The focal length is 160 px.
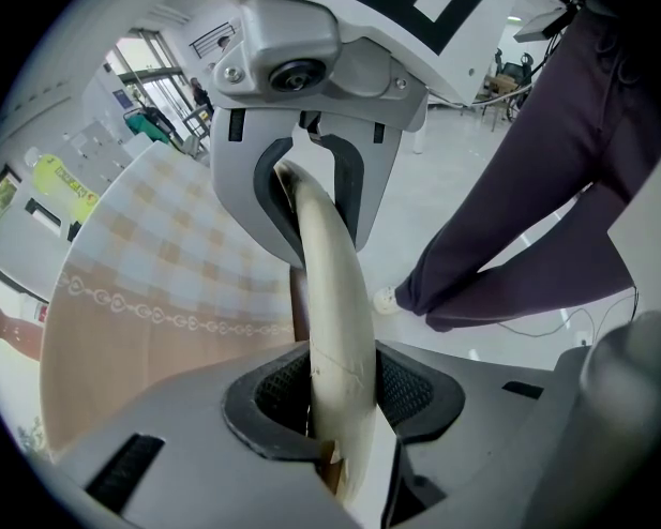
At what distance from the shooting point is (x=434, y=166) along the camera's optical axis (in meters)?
0.970

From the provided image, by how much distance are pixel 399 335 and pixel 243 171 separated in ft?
2.437

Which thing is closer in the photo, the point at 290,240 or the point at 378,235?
the point at 290,240

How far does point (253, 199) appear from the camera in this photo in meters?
0.082

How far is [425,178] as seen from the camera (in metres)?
0.941

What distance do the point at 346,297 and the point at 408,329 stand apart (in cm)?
69.1

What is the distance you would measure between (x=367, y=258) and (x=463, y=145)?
1500 millimetres

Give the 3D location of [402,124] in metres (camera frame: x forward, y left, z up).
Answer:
(0.072, -0.041, 0.082)

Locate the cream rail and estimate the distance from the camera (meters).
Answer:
(336, 321), 0.076 meters

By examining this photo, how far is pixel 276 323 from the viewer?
1.027 feet

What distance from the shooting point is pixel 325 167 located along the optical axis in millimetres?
1167

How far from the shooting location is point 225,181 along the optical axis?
0.070 meters

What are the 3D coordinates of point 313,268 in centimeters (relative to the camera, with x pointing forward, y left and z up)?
(9.8, 1.0, -0.2)

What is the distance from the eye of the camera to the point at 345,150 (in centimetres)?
8.0

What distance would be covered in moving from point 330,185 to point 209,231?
965 mm

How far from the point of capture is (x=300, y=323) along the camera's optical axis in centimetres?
34.7

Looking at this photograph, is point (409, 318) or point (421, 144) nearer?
point (409, 318)

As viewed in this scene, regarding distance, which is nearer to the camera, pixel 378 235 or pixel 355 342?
pixel 355 342
